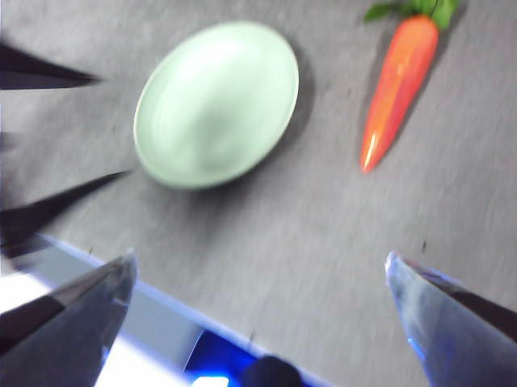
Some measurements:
Prompt: Suppose a robot must pull the carrot, not push it, so it ends up further off-centre in the image. Which side of the carrot should the gripper hold, right or left?
Response: right

Prompt: To get farther from the carrot, which way should the gripper slide sideways in the camera's view, left or right?
Response: left

